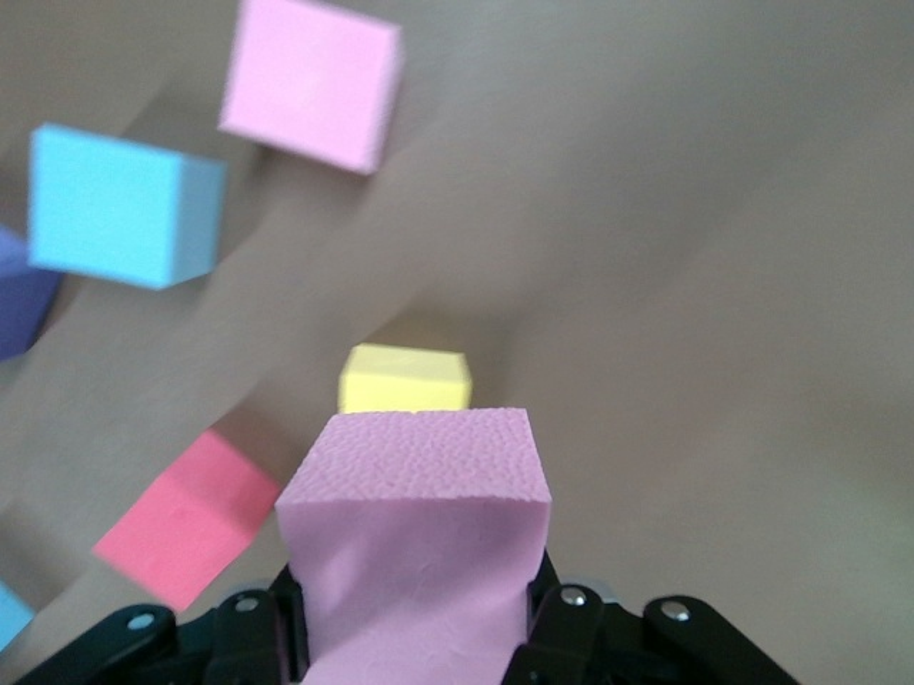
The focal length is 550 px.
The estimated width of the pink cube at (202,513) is 5.7 cm.
